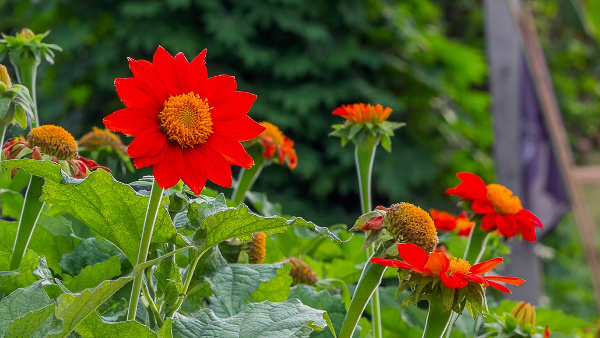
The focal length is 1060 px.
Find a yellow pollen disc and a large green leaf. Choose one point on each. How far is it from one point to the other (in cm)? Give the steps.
Yellow pollen disc: at (186, 119), depth ≈ 48.3 cm
Large green leaf: at (101, 205), depth ≈ 49.9 cm
Offset in the image plane ≈ 5.7 cm
Depth offset = 49.9 - 48.3 = 1.6 cm
Total distance = √(offset in the image plane² + depth offset²) = √(5.7² + 1.6²) = 5.9 cm
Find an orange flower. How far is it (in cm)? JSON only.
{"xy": [447, 268], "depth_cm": 50.0}
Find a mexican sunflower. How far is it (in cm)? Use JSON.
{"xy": [184, 120], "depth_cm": 48.3}
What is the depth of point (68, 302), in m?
0.44
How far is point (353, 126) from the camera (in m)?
0.68
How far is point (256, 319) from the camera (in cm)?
50.8
